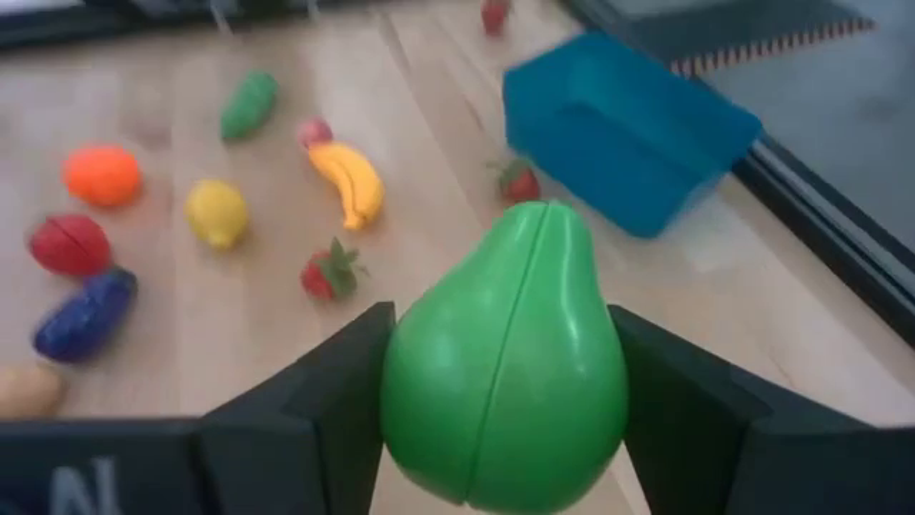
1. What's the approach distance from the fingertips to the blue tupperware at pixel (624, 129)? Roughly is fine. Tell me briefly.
Roughly 15in.
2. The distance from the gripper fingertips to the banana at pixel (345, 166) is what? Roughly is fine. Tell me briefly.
About 12in from the banana at pixel (345, 166).
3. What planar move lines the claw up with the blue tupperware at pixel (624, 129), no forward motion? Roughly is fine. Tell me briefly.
The offset is 6in right and 0in up.
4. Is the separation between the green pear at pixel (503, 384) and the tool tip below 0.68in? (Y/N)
N
